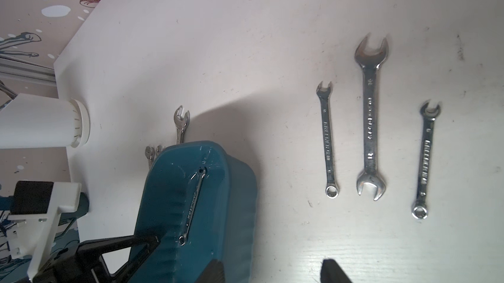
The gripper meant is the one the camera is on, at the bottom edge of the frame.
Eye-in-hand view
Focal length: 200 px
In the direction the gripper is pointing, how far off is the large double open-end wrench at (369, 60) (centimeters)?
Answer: 15.4 centimeters
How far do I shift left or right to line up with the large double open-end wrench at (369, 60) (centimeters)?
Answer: right: 9.6 centimeters
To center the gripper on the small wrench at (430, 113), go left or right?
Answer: right
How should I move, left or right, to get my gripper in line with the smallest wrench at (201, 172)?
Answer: left
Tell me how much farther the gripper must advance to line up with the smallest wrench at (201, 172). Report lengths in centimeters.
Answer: 19.3 centimeters
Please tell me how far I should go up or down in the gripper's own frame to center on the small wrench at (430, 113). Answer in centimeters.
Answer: up: 3.9 centimeters
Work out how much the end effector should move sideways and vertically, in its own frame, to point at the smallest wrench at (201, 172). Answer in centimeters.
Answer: left: 10.6 centimeters, then down: 6.7 centimeters
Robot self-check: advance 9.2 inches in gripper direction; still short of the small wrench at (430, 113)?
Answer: nope
